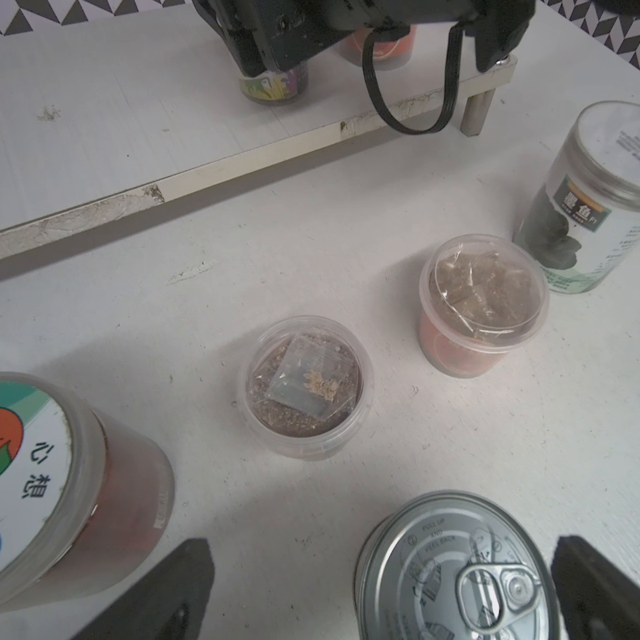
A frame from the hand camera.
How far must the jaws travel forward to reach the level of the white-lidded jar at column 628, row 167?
about 18 centimeters
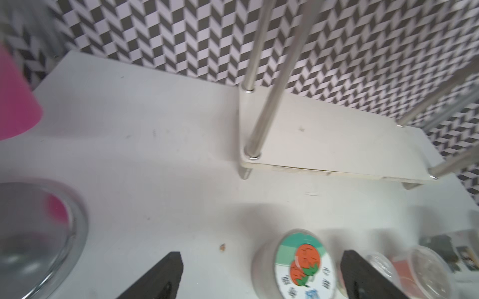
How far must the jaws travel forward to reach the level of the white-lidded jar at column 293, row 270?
about 5 centimeters
